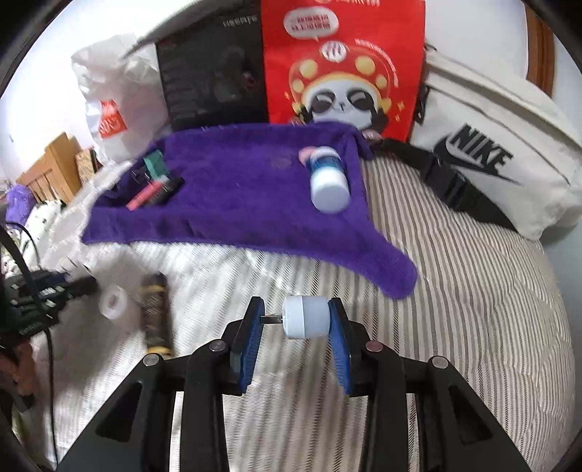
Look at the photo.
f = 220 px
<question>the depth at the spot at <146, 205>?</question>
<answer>22.3 centimetres</answer>
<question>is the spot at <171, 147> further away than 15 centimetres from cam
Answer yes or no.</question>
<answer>yes</answer>
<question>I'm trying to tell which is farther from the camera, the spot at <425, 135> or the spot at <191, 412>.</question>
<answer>the spot at <425, 135></answer>
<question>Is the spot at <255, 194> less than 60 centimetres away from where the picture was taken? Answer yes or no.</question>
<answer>yes</answer>
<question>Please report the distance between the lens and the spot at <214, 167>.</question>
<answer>28.3 centimetres</answer>
